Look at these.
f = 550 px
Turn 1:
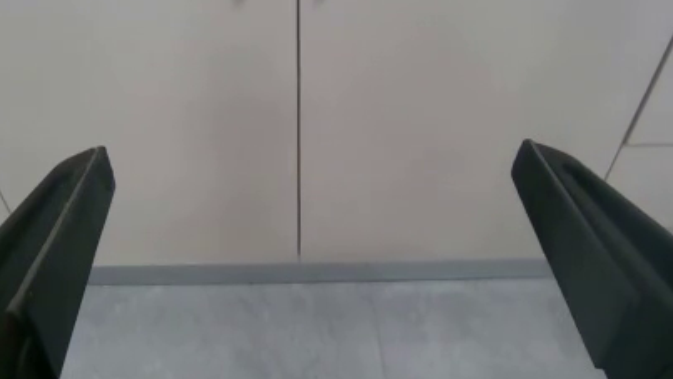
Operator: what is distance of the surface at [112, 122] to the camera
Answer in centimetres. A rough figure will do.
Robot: 63 centimeters
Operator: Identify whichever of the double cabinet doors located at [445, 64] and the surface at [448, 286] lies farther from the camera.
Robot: the surface at [448, 286]
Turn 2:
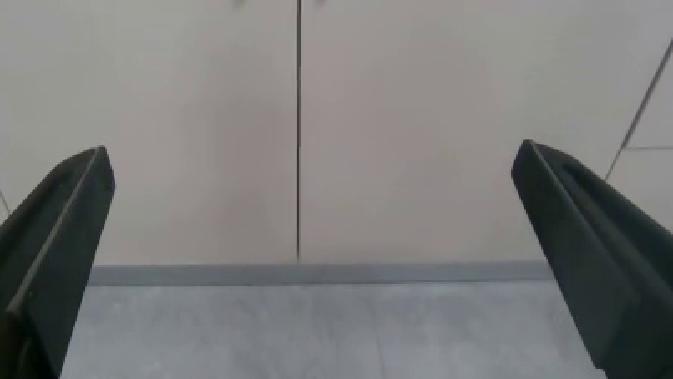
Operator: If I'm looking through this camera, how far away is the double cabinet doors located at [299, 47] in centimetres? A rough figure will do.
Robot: 59 centimeters
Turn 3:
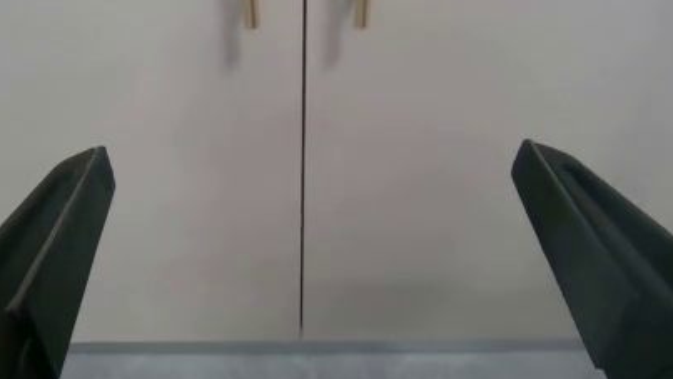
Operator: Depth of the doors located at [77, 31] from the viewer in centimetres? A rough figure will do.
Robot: 40 centimeters
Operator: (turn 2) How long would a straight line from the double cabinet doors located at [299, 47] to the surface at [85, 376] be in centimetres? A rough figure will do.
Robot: 60 centimeters
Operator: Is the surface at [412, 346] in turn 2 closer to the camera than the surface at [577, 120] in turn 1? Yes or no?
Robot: no
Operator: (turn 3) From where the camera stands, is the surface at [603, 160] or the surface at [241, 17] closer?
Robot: the surface at [241, 17]
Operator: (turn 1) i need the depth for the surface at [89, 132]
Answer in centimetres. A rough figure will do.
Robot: 64 centimeters
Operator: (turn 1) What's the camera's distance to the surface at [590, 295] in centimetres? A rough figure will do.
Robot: 10 centimeters
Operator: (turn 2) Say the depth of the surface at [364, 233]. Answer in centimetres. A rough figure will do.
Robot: 81 centimeters
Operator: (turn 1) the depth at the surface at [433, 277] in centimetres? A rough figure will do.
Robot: 97 centimeters
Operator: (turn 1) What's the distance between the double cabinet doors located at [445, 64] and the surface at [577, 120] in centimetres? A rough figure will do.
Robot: 19 centimeters
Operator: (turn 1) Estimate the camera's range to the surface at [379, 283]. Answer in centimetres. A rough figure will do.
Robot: 96 centimeters
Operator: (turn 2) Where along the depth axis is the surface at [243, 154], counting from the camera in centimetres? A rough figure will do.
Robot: 69 centimeters
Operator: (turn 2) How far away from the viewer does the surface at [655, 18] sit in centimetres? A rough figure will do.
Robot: 61 centimeters
